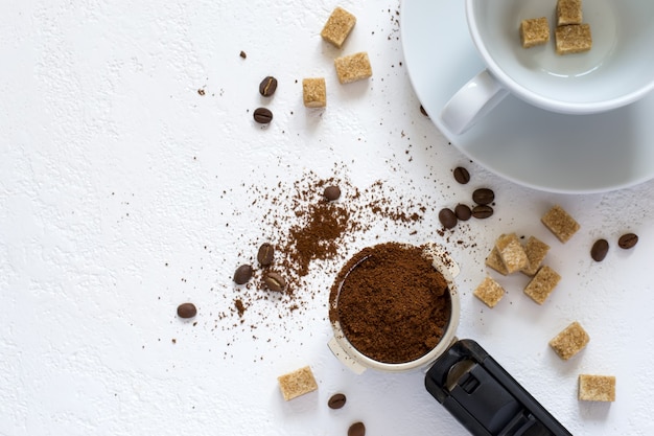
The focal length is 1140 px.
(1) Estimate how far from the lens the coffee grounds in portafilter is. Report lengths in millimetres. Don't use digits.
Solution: five hundred thirty-six millimetres
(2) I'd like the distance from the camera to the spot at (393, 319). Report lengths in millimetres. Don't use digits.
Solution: five hundred thirty-five millimetres
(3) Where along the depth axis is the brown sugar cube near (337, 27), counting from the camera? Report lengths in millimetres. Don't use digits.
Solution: five hundred sixty-three millimetres
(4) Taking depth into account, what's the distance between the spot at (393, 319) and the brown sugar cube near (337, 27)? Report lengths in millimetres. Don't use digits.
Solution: one hundred forty-six millimetres
